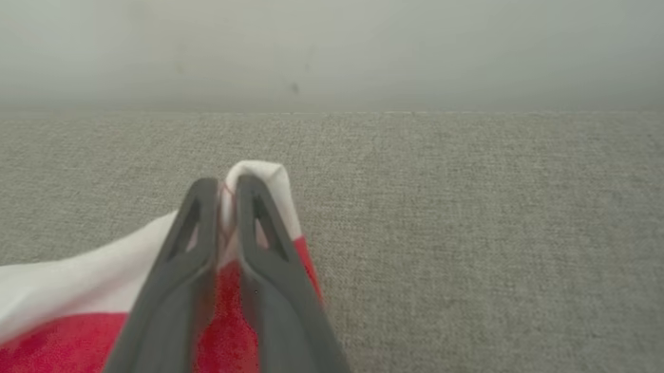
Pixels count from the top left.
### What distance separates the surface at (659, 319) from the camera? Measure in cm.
The distance from the camera to the surface at (659, 319) is 11.9cm.

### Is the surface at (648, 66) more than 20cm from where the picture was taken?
Yes.

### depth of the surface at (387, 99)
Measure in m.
In this image, the depth of the surface at (387, 99) is roughly 0.360m.

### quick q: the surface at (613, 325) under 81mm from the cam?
No.

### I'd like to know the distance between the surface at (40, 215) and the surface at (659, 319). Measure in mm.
The distance from the surface at (40, 215) to the surface at (659, 319) is 194mm.

